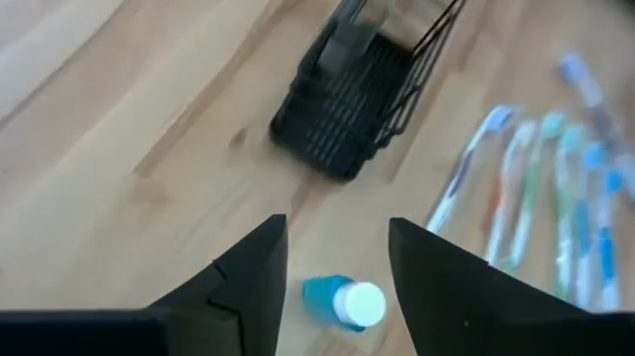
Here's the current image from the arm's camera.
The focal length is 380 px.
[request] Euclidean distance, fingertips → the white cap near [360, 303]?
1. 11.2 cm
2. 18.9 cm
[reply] 1.
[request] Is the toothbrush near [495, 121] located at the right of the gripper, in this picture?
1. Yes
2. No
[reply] 1.
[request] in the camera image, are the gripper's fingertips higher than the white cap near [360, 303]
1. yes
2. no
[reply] 1.
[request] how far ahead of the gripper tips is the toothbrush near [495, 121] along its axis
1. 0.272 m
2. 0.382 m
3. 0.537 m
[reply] 1.
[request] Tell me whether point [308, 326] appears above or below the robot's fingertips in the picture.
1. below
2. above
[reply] 1.
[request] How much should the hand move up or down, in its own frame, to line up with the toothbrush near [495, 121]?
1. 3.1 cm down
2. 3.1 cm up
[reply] 1.
